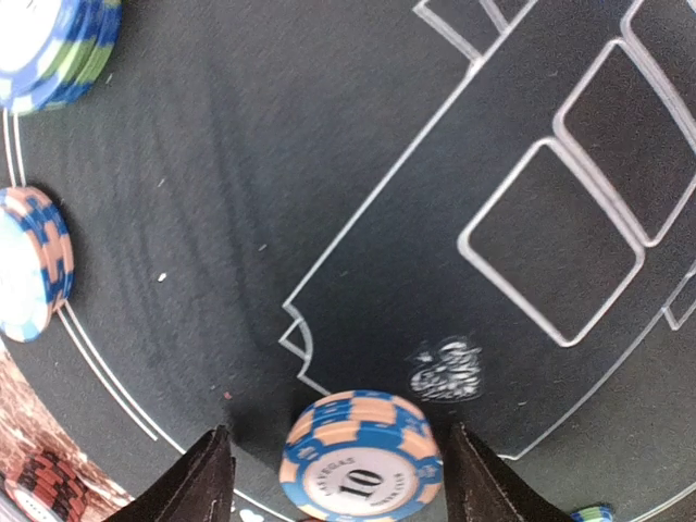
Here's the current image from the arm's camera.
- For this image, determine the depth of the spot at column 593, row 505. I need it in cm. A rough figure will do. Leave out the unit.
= 10
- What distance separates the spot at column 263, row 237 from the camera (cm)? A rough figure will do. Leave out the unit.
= 8
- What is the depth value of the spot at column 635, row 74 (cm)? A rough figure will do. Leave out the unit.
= 6
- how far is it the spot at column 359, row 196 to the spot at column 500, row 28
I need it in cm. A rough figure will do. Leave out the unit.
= 5
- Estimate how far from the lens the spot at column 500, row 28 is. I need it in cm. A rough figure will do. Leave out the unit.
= 6
